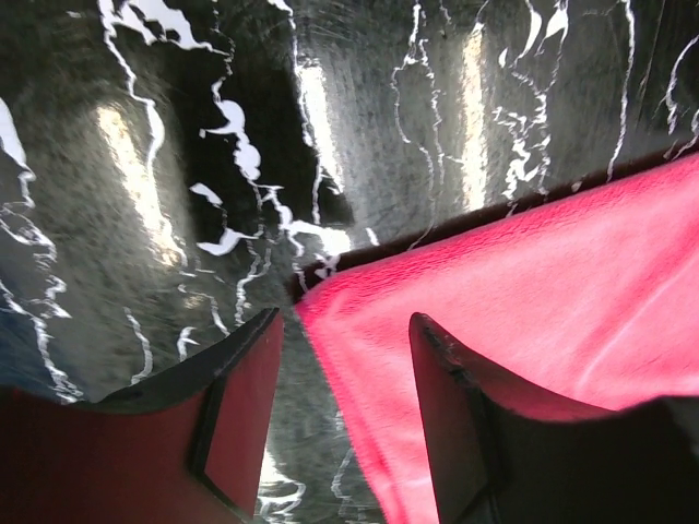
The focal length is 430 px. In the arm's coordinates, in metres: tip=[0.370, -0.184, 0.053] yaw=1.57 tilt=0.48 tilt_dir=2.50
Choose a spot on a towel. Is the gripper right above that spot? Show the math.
Towel: at (573, 292)
Going straight down, the gripper lands at: (323, 278)
Offset right in the picture ≈ 0.138 m
Offset up in the picture ≈ -0.030 m
Picture right, in the arm's axes = (cos(yaw), sin(yaw)) = (cos(1.57), sin(1.57)) = (0.001, 1.000)
Picture up, in the arm's axes = (-sin(yaw), cos(yaw)) = (-1.000, 0.001)
Move = offset right × picture right + offset up × picture up = 0.138 × (0.001, 1.000) + (-0.030) × (-1.000, 0.001) = (0.030, 0.138) m
New position = tip + move = (0.370, -0.184) + (0.030, 0.138) = (0.400, -0.046) m
Length of the move = √(0.030² + 0.138²) = 0.141 m
Lined up (within 0.02 m)? 0.141 ≥ 0.02, so no
